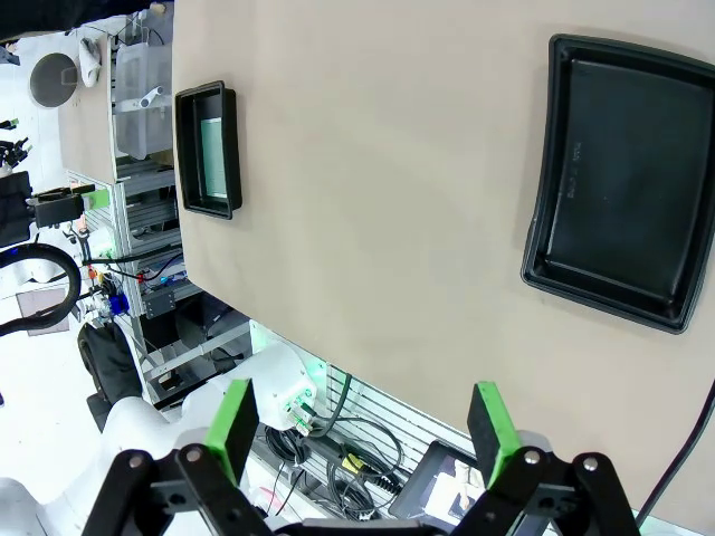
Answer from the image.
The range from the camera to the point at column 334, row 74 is 14.9 in.
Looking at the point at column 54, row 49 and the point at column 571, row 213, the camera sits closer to the point at column 571, row 213.
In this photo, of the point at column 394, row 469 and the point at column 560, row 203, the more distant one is the point at column 394, row 469.
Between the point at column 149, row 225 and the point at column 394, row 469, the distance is 71.3 in.
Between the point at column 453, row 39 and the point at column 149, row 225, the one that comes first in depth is the point at column 453, row 39.
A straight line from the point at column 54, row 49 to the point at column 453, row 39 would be 125.1 in long.
